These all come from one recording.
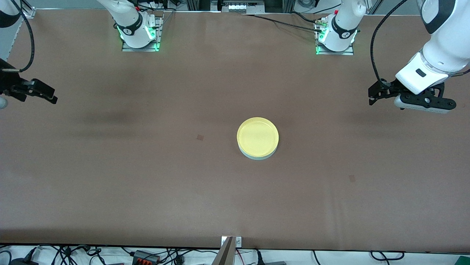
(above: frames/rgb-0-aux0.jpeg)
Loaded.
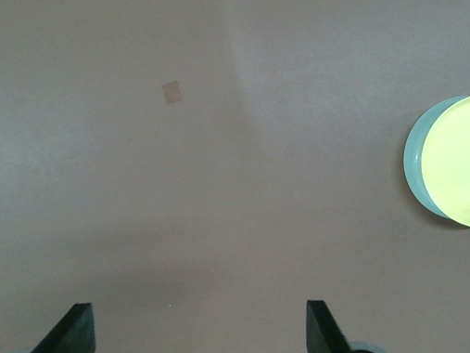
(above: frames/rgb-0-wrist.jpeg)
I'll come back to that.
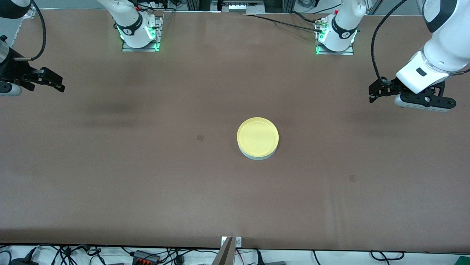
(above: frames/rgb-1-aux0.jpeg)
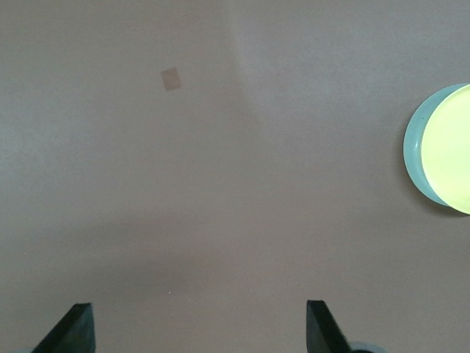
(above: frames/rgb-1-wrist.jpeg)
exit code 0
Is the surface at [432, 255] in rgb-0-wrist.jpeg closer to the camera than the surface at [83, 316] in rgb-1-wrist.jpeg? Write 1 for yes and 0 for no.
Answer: 0
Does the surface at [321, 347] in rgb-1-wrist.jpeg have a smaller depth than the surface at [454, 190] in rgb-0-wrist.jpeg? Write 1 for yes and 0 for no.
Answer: 1
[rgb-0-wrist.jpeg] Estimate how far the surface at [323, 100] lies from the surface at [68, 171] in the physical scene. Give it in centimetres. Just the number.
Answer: 39.2
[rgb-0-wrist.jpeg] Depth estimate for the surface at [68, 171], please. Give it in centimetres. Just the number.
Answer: 52.7
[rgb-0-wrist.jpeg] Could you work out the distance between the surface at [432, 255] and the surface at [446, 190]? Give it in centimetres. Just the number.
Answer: 10.1
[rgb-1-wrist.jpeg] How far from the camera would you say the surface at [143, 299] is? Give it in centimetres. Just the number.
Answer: 54.9
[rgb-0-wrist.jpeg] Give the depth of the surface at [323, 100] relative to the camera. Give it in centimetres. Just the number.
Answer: 52.4
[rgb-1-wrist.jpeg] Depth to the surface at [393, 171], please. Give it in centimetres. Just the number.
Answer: 53.6
